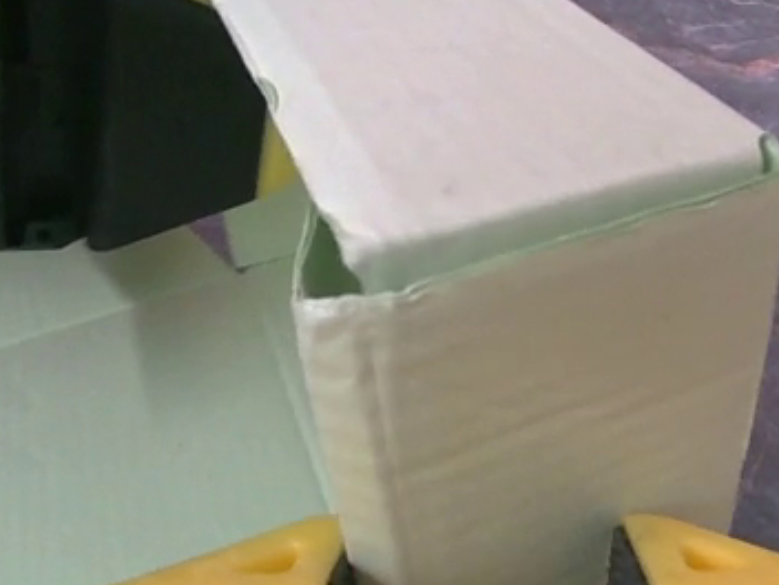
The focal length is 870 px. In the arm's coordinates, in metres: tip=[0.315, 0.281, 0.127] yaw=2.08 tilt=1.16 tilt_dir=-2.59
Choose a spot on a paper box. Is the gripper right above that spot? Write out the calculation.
Paper box: pixel (483, 346)
Where the gripper would land: (492, 555)
Gap right in the image: about 0.002 m
Gap up in the image: about 0.004 m
Image right, in the arm's axes = (cos(yaw), sin(yaw)) = (cos(2.08), sin(2.08)) = (-0.487, 0.873)
Image up, in the arm's axes = (-sin(yaw), cos(yaw)) = (-0.873, -0.487)
Move = gap right * image right + gap up * image up = 0.002 * (-0.487, 0.873) + 0.004 * (-0.873, -0.487) = (-0.004, 0.000) m
New position = tip + move = (0.315, 0.281) + (-0.004, 0.000) = (0.311, 0.281) m
Length of the move = sqrt((-0.004)^2 + 0.000^2) = 0.004 m
Lined up (within 0.02 m)? 0.004 < 0.02, so yes
